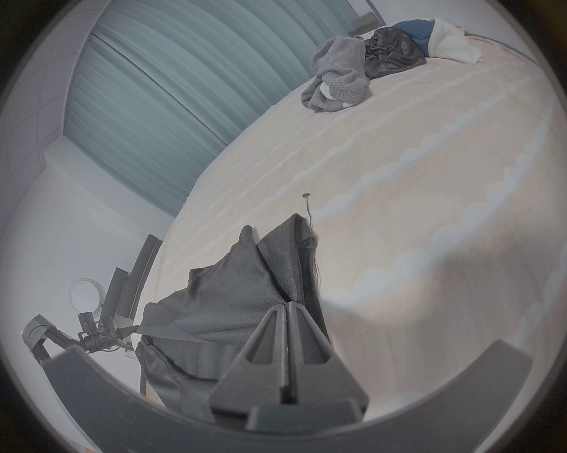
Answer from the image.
For the point at [200, 201] and the point at [265, 244], which is farther from the camera? Return JSON.
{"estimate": "point at [200, 201]"}
What's the distance from my viewpoint to the point at [332, 173]? Measure in cm. Return JSON.
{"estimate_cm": 15.8}
Tell me how far into the scene the point at [196, 202] sits, measured from the camera. Measure in cm. Return JSON.
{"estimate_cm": 65.4}
Work out how far the point at [294, 158] is from the camera's viewpoint. Measure in cm. Return JSON.
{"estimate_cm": 23.0}
For this image, determine the depth of the point at [204, 108]. Measure in cm. Return JSON.
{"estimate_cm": 110.0}
Along the viewing direction, how far away is the point at [201, 119]? Measure in cm. Return JSON.
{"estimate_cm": 117.1}
